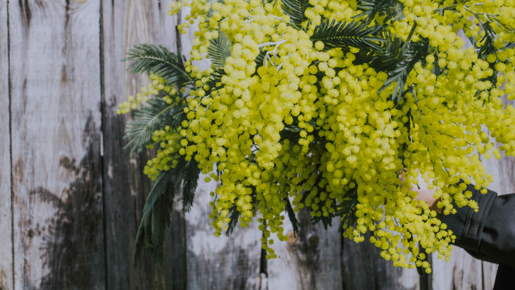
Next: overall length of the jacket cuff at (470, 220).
~10 cm
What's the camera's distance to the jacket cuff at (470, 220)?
~56 cm
